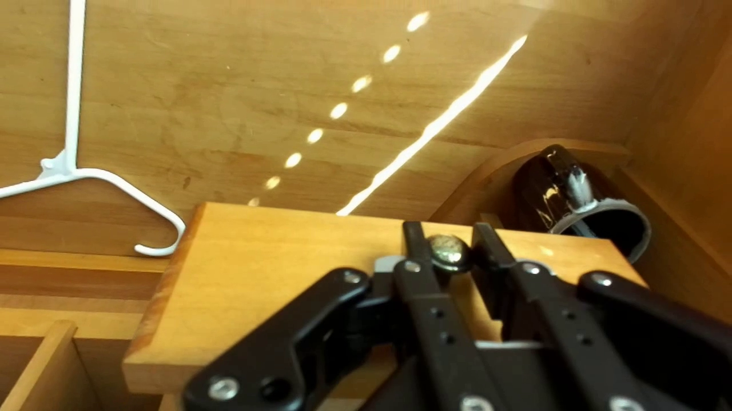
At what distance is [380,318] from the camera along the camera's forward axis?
0.121 m

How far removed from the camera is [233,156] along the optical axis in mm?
349

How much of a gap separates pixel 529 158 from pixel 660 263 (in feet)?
0.399

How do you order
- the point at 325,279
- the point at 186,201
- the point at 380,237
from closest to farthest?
the point at 325,279
the point at 380,237
the point at 186,201

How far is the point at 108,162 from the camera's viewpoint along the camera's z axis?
0.344 metres

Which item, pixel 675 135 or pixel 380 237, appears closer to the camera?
pixel 380 237

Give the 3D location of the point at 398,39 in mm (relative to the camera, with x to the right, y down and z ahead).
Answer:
(21, -121, 302)

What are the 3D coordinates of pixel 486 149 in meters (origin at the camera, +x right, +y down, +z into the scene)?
(0.102, -0.050, 0.361)

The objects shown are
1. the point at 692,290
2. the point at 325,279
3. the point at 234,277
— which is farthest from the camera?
the point at 692,290

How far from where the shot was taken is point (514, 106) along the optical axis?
0.339 metres

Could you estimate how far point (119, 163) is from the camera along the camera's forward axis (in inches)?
13.57

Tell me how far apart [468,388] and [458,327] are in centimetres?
2.1

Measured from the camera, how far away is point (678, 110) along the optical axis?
0.315 m

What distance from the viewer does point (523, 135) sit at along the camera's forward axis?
0.355 m

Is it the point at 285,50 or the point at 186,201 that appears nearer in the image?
the point at 285,50

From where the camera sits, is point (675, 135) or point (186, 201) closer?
point (675, 135)

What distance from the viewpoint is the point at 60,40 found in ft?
0.939

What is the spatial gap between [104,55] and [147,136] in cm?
6.4

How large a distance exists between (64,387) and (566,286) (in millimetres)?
251

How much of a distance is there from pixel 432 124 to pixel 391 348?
24.0 centimetres

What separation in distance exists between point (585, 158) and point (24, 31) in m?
0.430

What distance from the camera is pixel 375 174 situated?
369 mm

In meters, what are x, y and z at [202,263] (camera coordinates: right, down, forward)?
(-0.062, 0.021, 0.158)
